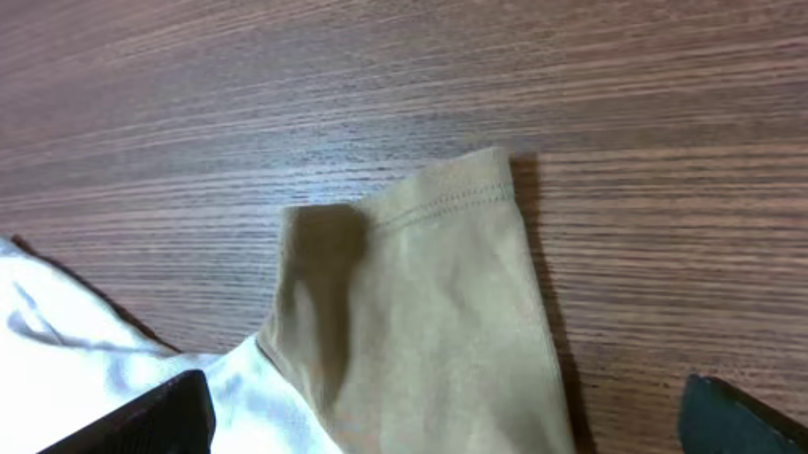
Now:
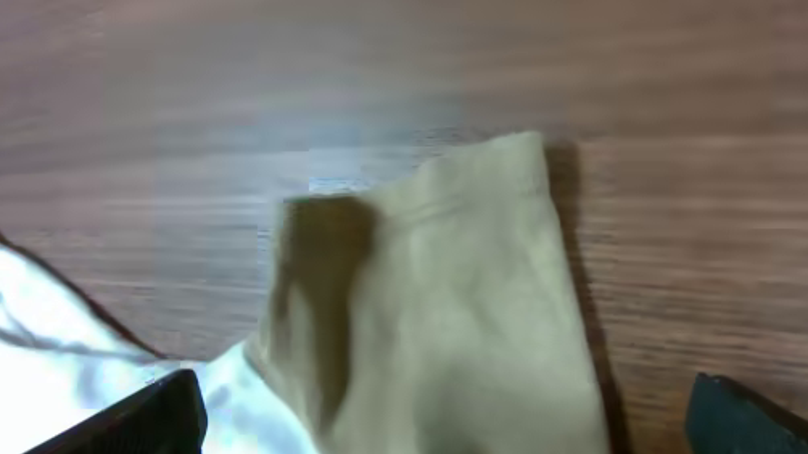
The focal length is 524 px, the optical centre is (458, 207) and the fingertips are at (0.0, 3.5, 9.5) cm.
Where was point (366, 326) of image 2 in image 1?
[362, 317]
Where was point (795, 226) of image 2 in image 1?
[718, 221]
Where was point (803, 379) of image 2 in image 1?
[725, 347]
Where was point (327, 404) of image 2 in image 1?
[329, 385]
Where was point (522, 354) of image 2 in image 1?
[494, 336]
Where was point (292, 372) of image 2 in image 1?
[298, 359]
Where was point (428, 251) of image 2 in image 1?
[414, 251]
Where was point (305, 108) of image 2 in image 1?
[304, 127]
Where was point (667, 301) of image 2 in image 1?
[614, 287]
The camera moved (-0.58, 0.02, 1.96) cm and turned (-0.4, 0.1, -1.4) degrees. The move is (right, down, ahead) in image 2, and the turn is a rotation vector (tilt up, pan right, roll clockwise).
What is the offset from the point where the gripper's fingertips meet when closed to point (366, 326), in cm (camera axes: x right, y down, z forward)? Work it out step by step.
Match in image 1: (362, 317)
Lens distortion: small
Corrected for the turn = (362, 317) rotated by (0.4, -0.1, 1.4) degrees = (359, 311)
Shift in y = 311 − 326 = -15 px
Pixels from centre = 311 − 207 = 104 px
Depth = (focal length × move down − pixels from centre × move ahead) ÷ shift = (524 × 0.02 − 104 × 1.96) ÷ (-15) = (10.48 − 203.84) ÷ (-15) = -193.36 ÷ (-15) = 12.9 cm
Right of the camera = (x − centre x) × depth ÷ focal length = (366 − 458) × 12.9 ÷ 524 = -2.3 cm
Down from the camera = (y − centre y) × depth ÷ focal length = (326 − 207) × 12.9 ÷ 524 = 2.9 cm
Offset = (right, down, depth) − fingertips = (-2.3, 2.9, 12.9) − (0.0, 3.5, 9.5) = (-2.3, -0.6, 3.4) cm
Would the fingertips close on that exact spot? no
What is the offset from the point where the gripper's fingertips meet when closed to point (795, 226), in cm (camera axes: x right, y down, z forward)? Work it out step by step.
Match in image 1: (718, 221)
Lens distortion: small
Corrected for the turn = (718, 221) rotated by (0.4, -0.1, 1.4) degrees = (716, 224)
Shift in x = 716 − 795 = -79 px
Pixels from centre = 716 − 458 = 258 px
Depth = (focal length × move right − pixels from centre × move ahead) ÷ shift = (524 × (-0.58) − 258 × 1.96) ÷ (-79) = (-303.92 − 505.68) ÷ (-79) = -809.6 ÷ (-79) = 10.2 cm
Right of the camera = (x − centre x) × depth ÷ focal length = (795 − 458) × 10.2 ÷ 524 = 6.6 cm
Down from the camera = (y − centre y) × depth ÷ focal length = (226 − 207) × 10.2 ÷ 524 = 0.4 cm
Offset = (right, down, depth) − fingertips = (6.6, 0.4, 10.2) − (0.0, 3.5, 9.5) = (6.6, -3.1, 0.7) cm
Would the fingertips close on that exact spot? no
